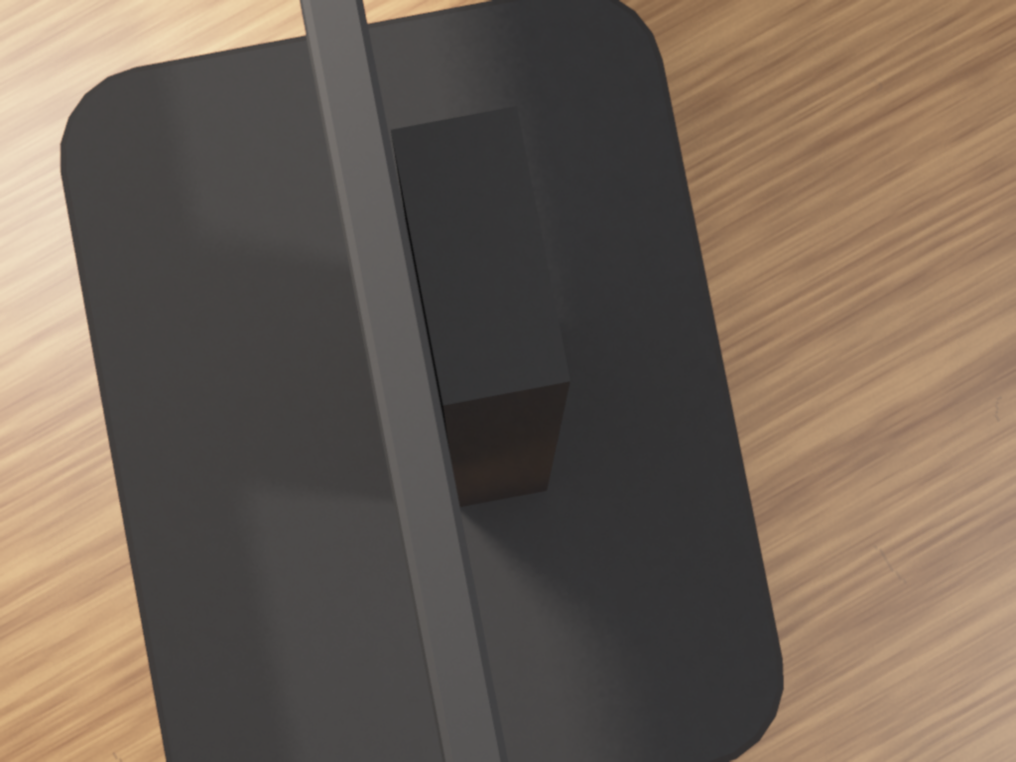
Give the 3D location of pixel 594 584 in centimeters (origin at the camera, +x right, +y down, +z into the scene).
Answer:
(2.4, 5.6, 91.3)

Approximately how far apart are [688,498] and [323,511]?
10.0 centimetres

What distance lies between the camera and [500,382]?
64.8 cm

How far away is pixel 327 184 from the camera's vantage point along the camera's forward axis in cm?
92.5

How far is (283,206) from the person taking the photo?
92.4 cm

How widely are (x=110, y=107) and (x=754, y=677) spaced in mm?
237

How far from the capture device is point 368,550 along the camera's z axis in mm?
914

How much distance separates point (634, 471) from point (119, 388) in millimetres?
143

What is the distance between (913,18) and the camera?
0.941 meters

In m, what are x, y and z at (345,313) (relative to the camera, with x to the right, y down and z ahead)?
(-0.045, -0.019, 0.921)

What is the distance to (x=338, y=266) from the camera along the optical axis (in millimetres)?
923

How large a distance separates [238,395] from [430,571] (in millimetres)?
485

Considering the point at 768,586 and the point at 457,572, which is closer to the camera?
the point at 457,572

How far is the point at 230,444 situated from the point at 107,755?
0.301 feet

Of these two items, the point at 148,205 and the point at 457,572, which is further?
the point at 148,205

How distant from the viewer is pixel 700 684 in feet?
2.987

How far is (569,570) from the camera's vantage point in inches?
35.97

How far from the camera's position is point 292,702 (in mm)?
909

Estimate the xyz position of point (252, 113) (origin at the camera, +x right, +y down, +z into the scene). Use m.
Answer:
(-0.071, -0.074, 0.927)

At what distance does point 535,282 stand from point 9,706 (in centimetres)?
32.3
